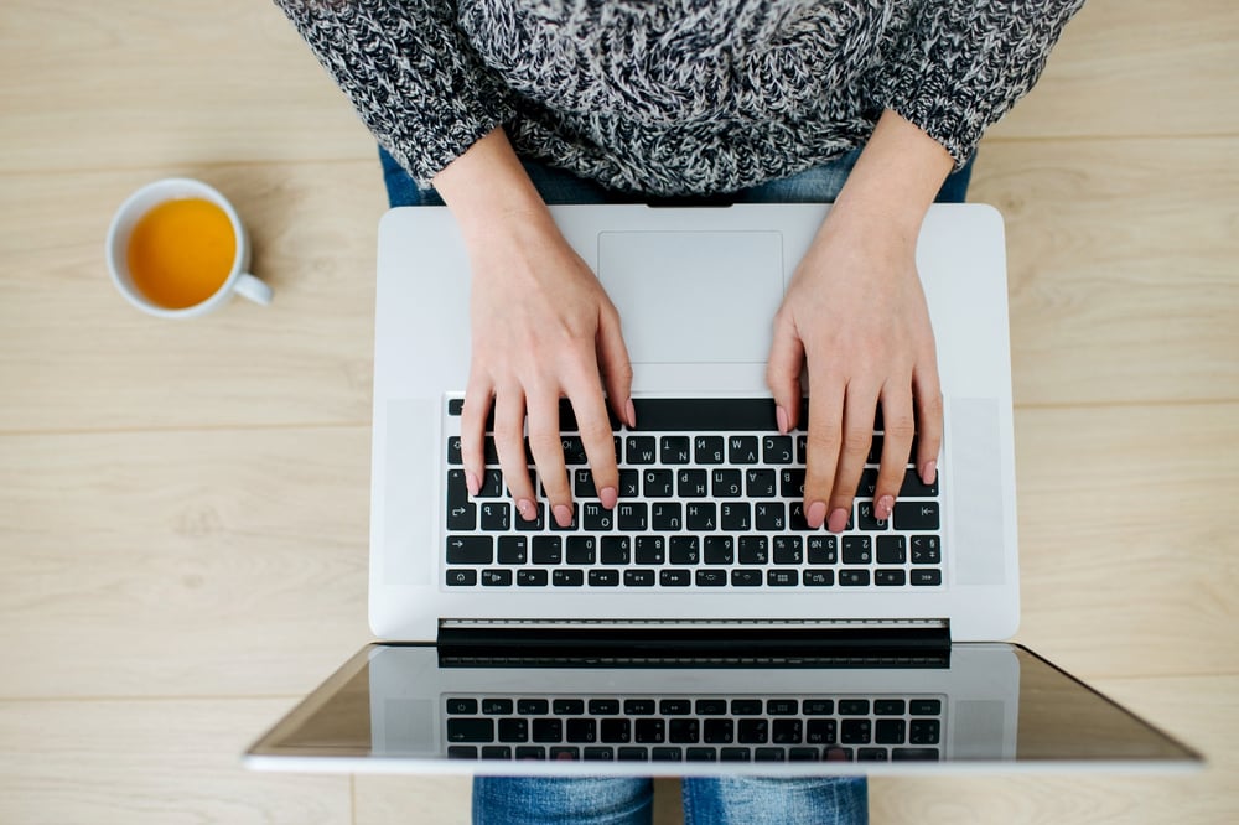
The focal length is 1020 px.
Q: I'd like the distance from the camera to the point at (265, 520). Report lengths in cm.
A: 65.3 cm, roughly.
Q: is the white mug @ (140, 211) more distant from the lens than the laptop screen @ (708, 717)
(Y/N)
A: Y.
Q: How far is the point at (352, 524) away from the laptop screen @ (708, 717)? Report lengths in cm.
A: 32.4 cm
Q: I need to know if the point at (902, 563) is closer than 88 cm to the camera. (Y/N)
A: Y.
